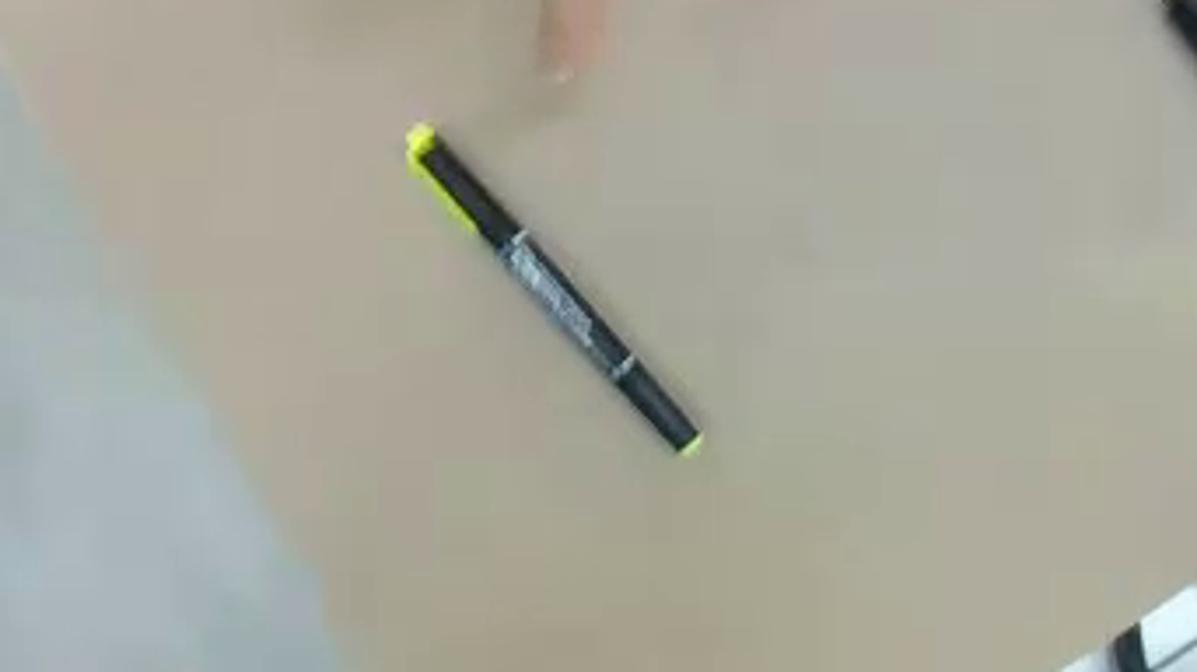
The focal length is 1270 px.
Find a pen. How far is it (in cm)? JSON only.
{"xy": [435, 162], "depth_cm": 39.0}
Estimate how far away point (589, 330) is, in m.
0.392
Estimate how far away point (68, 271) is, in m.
1.296
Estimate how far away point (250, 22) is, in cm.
39.8
